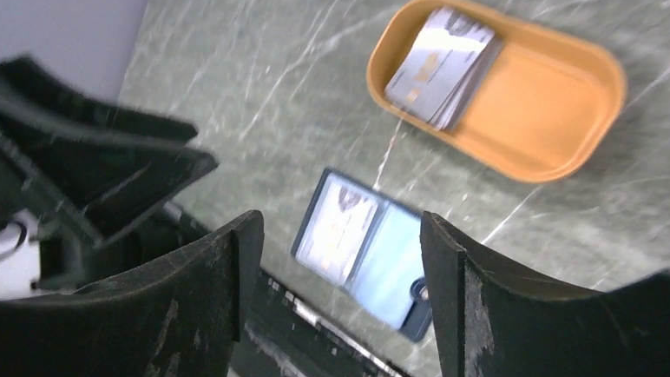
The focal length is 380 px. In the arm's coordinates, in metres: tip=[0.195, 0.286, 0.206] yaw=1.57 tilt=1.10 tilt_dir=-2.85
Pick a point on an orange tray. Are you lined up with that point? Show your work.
Orange tray: pixel (541, 114)
Where the gripper would land if lowered straight down: (466, 227)
Gap right in the image ≈ 0.065 m
Gap up in the image ≈ 0.087 m
Image right, in the arm's axes = (cos(yaw), sin(yaw)) = (cos(1.57), sin(1.57)) = (0.001, 1.000)
Image up, in the arm's axes = (-sin(yaw), cos(yaw)) = (-1.000, 0.001)
Move = gap right * image right + gap up * image up = 0.065 * (0.001, 1.000) + 0.087 * (-1.000, 0.001) = (-0.087, 0.065) m
Goal = tip + move = (0.195, 0.286) + (-0.087, 0.065) = (0.108, 0.351) m
Length of the move = sqrt((-0.087)^2 + 0.065^2) = 0.109 m
Lined up (within 0.02 m)? 0.109 >= 0.02, so no
